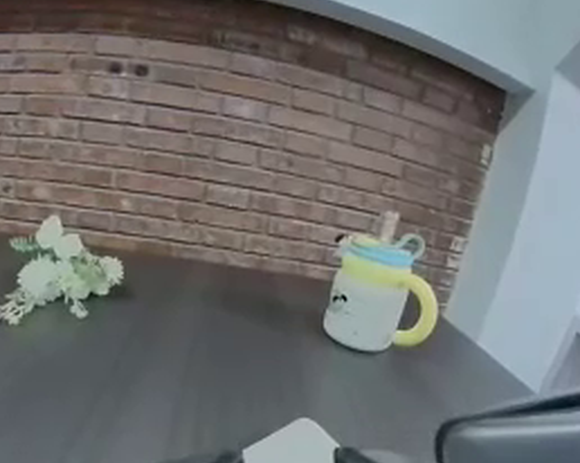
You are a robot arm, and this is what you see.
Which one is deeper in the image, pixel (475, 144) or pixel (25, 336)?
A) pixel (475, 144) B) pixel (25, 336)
A)
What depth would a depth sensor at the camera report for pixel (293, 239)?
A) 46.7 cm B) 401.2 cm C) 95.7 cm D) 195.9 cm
C)
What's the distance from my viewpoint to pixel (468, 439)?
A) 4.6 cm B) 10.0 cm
B)
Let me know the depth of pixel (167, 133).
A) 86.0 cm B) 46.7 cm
A)
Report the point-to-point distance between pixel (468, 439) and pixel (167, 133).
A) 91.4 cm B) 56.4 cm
A)
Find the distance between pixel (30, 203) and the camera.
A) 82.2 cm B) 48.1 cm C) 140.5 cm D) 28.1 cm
A)
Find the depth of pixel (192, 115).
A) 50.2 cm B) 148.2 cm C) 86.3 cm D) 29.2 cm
C)
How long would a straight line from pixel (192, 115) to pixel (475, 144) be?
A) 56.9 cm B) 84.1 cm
B)
